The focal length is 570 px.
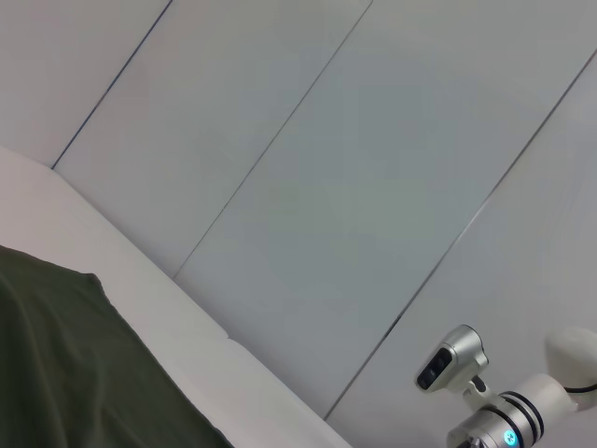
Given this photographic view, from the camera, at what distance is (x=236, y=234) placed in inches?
40.97

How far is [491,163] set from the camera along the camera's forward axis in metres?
0.907

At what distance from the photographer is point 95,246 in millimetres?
910

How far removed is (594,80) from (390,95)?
0.314 meters

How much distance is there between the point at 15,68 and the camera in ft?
3.412

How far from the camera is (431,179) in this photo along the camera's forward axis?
0.935m

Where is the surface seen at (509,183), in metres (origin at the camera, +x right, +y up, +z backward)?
(0.339, 0.070, -0.890)

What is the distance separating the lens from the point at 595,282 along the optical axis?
81.8 centimetres

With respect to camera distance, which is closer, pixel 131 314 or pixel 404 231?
pixel 131 314

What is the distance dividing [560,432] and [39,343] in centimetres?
67.4

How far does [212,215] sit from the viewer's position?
1.068 meters

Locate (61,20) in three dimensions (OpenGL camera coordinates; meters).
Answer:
(-0.422, 0.382, -1.052)

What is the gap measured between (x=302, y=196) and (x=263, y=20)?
0.372 metres

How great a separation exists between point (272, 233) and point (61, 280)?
0.415 m

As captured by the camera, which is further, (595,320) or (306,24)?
(306,24)

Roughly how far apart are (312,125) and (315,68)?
111 millimetres

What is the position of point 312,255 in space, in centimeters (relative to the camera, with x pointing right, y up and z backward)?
(3.5, -4.7, -98.0)

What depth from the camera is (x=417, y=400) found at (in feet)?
2.836

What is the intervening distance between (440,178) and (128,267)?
530mm

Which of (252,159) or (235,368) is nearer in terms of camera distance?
(235,368)

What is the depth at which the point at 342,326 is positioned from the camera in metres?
0.932
